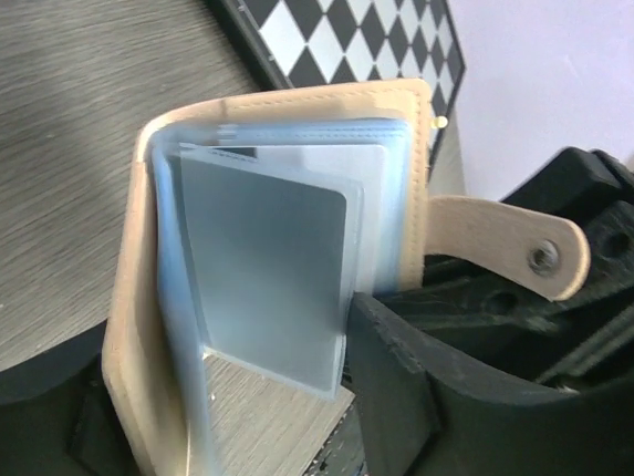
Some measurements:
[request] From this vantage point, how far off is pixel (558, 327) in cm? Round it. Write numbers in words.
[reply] fifteen centimetres
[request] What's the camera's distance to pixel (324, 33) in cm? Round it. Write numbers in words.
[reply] thirty-five centimetres
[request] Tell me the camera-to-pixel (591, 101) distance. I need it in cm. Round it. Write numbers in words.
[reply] sixty centimetres
